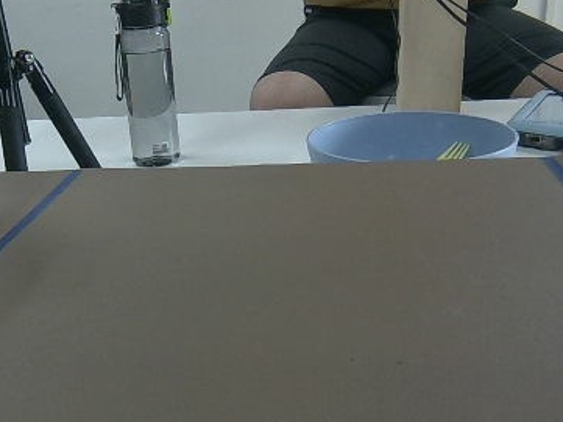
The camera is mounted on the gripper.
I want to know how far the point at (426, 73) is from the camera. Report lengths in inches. 46.6 inches
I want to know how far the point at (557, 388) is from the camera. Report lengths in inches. 12.6 inches
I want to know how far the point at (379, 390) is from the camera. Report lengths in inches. 12.6 inches
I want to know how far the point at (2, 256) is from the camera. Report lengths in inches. 18.6 inches
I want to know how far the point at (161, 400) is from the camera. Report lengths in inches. 12.3 inches
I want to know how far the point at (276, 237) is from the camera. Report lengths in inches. 19.2 inches
